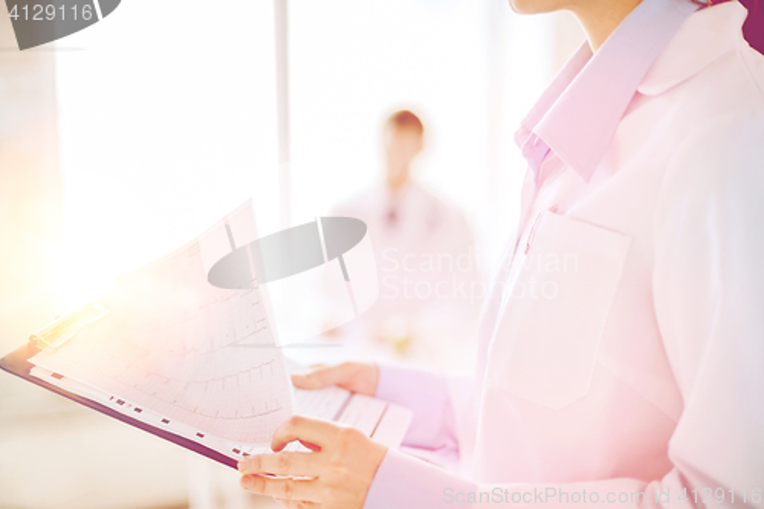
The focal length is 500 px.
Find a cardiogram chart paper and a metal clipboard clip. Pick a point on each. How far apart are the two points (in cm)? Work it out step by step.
Cardiogram chart paper: pixel (188, 343), depth ≈ 49.5 cm
Metal clipboard clip: pixel (67, 326), depth ≈ 46.5 cm
Difference across the image ≈ 10.4 cm
Depth difference = 49.5 - 46.5 = 3.0 cm
Distance = √(difference across the image² + depth difference²) = √(10.4² + 3.0²) = 10.8 cm
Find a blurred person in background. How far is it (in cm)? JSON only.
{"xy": [414, 260], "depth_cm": 164.9}
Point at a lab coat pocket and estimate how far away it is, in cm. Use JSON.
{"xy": [555, 311], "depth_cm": 47.1}
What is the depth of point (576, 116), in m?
0.486
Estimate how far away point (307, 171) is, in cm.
137.4
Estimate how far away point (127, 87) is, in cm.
97.6
